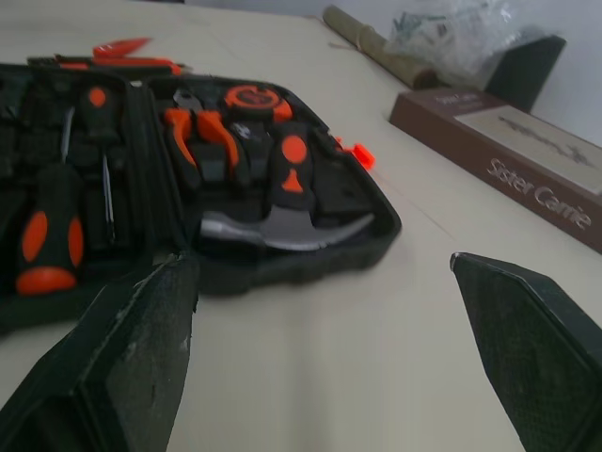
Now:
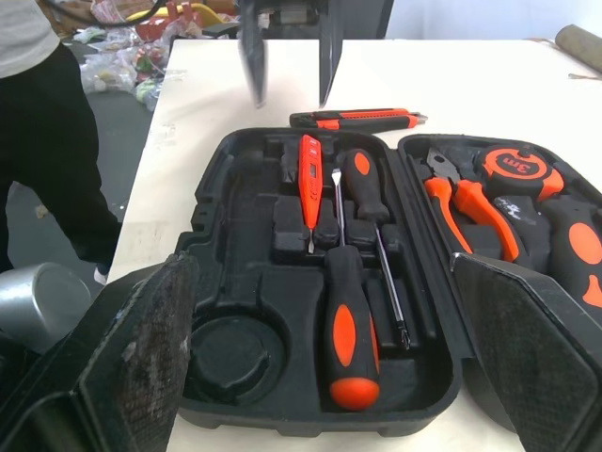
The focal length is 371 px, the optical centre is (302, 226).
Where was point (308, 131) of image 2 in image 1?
[40, 69]
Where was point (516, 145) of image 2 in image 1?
[258, 84]
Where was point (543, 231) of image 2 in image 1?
[266, 145]
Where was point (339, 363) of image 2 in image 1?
[23, 260]
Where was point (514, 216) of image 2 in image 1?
[243, 136]
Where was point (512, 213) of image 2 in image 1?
[242, 134]
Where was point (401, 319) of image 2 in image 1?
[111, 220]
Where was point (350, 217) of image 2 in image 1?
[76, 143]
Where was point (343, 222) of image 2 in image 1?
[68, 147]
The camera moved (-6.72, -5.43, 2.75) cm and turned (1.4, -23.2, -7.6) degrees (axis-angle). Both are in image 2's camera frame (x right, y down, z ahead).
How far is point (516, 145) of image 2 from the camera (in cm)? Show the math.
Same point in image 1: (258, 84)
Lens distortion: small
Corrected for the turn = (258, 84) rotated by (-1.4, 23.2, 7.6) degrees = (431, 94)
Shift in x = 431 − 516 = -85 px
Pixels from centre = 431 − 302 = 129 px
Depth = (focal length × move right − pixels from centre × move ahead) / shift = (371 × (-6.72) − 129 × 2.75) / (-85) = (-2493.12 − 354.75) / (-85) = -2847.87 / (-85) = 33.5 cm
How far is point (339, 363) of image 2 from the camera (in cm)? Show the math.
Same point in image 1: (23, 260)
Lens distortion: small
Corrected for the turn = (23, 260) rotated by (-1.4, 23.2, 7.6) degrees = (209, 241)
Shift in x = 209 − 339 = -130 px
Pixels from centre = 209 − 302 = -93 px
Depth = (focal length × move right − pixels from centre × move ahead) / shift = (371 × (-6.72) − (-93) × 2.75) / (-130) = (-2493.12 − (-255.75)) / (-130) = -2237.37 / (-130) = 17.2 cm
